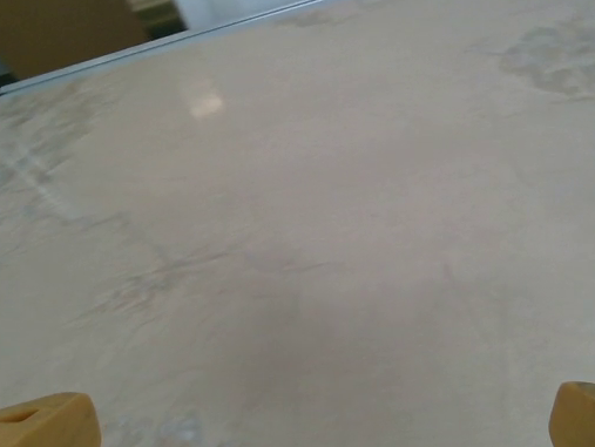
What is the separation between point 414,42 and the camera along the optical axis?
35.8cm

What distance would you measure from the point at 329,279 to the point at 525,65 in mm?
208

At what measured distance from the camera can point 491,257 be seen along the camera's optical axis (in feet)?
0.779

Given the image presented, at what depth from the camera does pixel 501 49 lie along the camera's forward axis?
32.9 centimetres

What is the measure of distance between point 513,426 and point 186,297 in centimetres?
18.5

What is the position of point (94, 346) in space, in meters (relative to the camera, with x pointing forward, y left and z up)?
(0.268, 0.118, -0.072)

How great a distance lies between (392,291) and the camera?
0.241m

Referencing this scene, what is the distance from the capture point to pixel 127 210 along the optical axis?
1.078ft

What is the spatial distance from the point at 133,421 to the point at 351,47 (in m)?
0.310

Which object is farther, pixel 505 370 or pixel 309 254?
pixel 309 254

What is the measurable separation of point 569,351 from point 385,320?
0.086 meters

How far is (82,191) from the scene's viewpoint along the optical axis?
0.354 m

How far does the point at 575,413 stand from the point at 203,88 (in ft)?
1.209

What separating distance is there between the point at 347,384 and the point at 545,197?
15.0 centimetres

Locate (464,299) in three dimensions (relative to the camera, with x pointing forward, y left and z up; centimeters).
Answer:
(22.8, -8.5, -3.9)

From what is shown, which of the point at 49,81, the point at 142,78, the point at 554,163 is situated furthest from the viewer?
the point at 49,81

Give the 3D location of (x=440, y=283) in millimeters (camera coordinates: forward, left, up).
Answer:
(236, -75, -31)

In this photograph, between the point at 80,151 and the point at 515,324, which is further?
the point at 80,151

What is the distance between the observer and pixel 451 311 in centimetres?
22.6

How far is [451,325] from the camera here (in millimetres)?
222

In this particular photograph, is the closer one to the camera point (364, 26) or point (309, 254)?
point (309, 254)

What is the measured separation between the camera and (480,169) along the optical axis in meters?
0.272

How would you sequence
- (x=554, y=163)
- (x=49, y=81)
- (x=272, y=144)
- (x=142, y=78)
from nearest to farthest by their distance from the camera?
1. (x=554, y=163)
2. (x=272, y=144)
3. (x=142, y=78)
4. (x=49, y=81)
